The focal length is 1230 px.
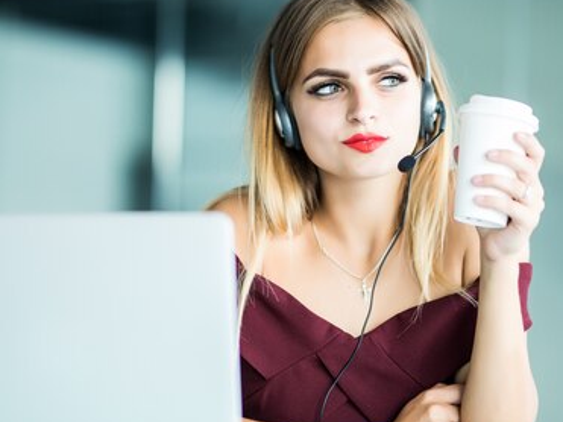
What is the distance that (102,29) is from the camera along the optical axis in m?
4.07

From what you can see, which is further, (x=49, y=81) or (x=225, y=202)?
(x=49, y=81)

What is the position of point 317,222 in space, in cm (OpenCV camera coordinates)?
(6, 2, 210)

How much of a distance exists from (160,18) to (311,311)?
228 centimetres

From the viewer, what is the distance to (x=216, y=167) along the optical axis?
397 cm

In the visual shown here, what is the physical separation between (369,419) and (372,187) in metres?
0.38

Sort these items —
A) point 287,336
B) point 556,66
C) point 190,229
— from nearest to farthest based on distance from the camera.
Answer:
point 190,229 → point 287,336 → point 556,66

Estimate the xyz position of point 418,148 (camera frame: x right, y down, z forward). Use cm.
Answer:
(22, -10, 200)

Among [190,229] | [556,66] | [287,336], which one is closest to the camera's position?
[190,229]

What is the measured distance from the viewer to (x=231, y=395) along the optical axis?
115cm

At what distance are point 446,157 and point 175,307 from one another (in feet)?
3.14

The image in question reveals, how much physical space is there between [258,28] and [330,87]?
6.72ft

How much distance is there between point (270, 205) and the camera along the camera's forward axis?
2049 millimetres

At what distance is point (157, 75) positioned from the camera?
403 cm

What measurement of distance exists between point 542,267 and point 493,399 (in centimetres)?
203

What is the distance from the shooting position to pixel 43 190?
4.09 meters

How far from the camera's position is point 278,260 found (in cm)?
205

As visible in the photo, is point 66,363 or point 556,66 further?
point 556,66

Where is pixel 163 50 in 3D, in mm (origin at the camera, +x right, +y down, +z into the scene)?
(-387, -524, 4032)

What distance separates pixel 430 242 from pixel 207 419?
87cm

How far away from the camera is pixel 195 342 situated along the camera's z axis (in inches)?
45.8

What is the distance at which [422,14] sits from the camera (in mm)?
3765

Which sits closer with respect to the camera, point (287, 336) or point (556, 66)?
point (287, 336)
